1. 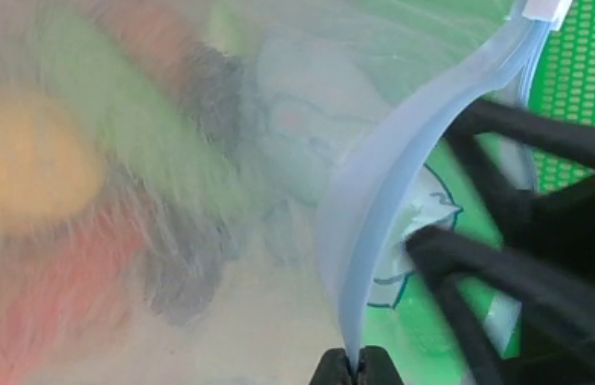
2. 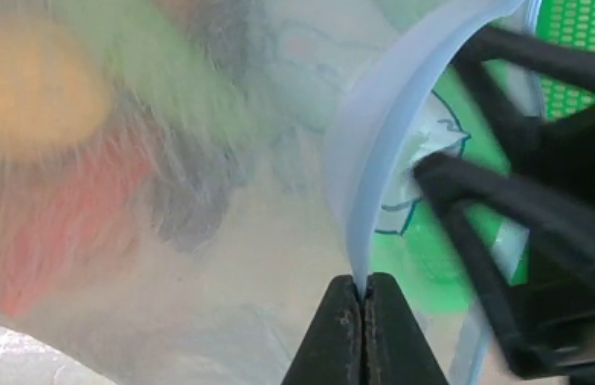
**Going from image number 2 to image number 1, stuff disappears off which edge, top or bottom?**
Bottom.

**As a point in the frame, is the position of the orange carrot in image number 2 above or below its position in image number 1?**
Above.

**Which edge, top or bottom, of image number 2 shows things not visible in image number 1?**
Bottom.

